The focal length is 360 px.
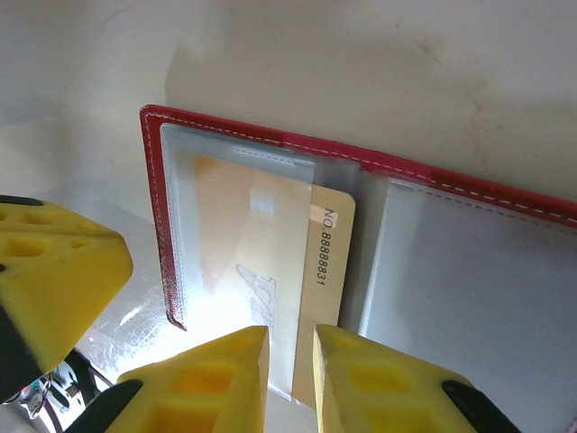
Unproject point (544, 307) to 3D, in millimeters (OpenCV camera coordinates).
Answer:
(57, 20, 78)

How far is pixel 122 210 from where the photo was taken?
0.559 feet

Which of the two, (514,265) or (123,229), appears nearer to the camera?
(514,265)

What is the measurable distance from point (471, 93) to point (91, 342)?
297 mm

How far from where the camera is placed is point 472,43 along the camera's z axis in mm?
71

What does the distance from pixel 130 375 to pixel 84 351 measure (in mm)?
273

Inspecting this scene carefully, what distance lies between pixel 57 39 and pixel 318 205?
0.136 m

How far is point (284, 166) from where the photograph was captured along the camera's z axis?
0.327 feet

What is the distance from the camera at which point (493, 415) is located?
0.054 metres

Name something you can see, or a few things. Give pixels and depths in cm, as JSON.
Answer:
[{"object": "thin orange-tan plastic card", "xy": [262, 253], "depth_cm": 11.7}, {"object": "flat red stitched wallet", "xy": [216, 126], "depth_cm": 11.5}]

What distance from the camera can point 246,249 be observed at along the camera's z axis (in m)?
0.121

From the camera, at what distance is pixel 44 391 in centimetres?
33.4

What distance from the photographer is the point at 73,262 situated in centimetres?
10.3

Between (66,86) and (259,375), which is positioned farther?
(66,86)

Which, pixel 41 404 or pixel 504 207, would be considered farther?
pixel 41 404

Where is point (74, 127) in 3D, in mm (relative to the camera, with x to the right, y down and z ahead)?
(-100, -42, 166)

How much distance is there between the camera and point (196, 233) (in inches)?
5.25

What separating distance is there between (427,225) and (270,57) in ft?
0.202
